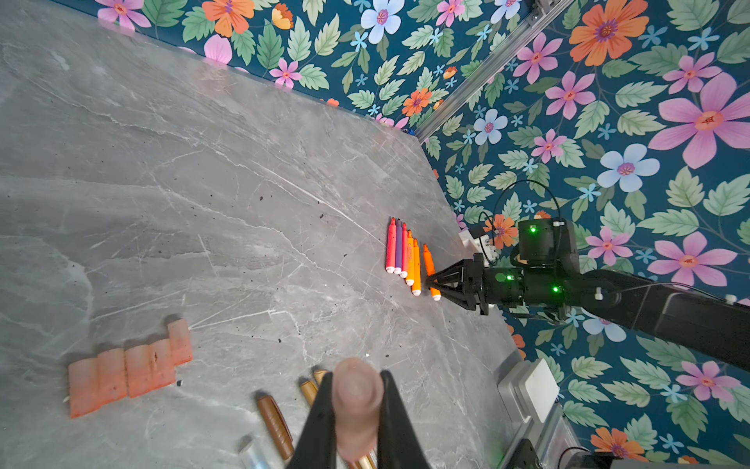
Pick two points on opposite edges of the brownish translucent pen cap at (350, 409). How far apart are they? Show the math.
Physical size ~ 1.3 cm
Opposite edges: (333, 409), (379, 410)
Apparent size = sqrt((379 - 333)**2 + (410 - 409)**2) = 46 px
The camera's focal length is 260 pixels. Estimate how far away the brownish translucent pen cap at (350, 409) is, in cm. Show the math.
Depth = focal length * physical size / apparent size = 260 * 1.3 / 46 = 7.3 cm
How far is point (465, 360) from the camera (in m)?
0.503
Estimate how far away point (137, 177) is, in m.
0.285
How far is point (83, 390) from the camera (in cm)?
19.3
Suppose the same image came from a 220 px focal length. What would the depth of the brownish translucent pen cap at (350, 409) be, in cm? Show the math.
Depth = focal length * physical size / apparent size = 220 * 1.3 / 46 = 6.2 cm
